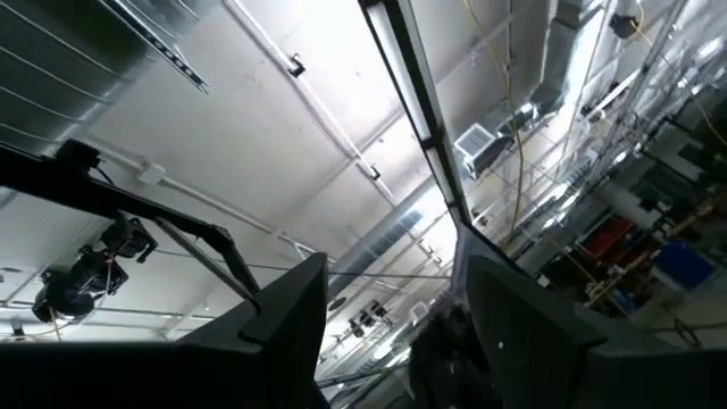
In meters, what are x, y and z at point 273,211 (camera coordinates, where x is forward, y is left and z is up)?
(3.286, 0.807, -0.042)

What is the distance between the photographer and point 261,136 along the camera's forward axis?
2677 mm

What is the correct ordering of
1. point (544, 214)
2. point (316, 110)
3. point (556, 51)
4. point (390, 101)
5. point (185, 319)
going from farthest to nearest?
1. point (544, 214)
2. point (556, 51)
3. point (185, 319)
4. point (390, 101)
5. point (316, 110)

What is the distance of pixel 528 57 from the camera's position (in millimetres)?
3828

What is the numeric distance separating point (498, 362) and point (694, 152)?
20.623ft

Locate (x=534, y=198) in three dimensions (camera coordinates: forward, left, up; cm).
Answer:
(553.0, -256.6, 13.4)

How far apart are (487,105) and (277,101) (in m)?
2.412

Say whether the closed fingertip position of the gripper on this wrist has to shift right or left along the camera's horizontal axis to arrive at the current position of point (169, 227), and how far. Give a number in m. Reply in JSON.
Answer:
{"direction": "left", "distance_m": 0.471}

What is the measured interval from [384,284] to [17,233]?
4.011 metres

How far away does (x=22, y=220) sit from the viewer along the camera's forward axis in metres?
2.038

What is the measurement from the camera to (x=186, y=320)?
3.531 metres

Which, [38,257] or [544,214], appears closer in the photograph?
[38,257]

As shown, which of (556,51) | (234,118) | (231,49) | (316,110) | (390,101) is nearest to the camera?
(231,49)

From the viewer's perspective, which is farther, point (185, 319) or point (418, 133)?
point (185, 319)

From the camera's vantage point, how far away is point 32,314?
8.010 ft

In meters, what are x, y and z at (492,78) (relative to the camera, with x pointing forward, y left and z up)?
(3.696, -1.293, 1.290)

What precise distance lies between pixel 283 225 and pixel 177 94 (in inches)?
64.54

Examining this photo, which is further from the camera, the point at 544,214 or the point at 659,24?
the point at 544,214

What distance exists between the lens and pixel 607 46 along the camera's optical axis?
416.8 centimetres

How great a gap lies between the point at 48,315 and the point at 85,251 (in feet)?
1.456

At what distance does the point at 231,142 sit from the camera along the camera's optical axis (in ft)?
8.357

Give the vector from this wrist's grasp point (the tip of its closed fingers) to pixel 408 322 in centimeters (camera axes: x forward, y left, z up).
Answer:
(547.4, -66.3, -172.2)

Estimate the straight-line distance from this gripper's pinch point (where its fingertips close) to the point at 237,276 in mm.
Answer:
940

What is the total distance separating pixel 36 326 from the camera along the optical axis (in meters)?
2.503

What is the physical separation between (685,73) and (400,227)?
4.359 metres

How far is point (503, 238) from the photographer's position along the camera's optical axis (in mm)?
5761

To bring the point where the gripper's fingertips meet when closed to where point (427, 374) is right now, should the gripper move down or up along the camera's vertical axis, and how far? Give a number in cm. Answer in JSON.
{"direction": "down", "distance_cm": 19.0}
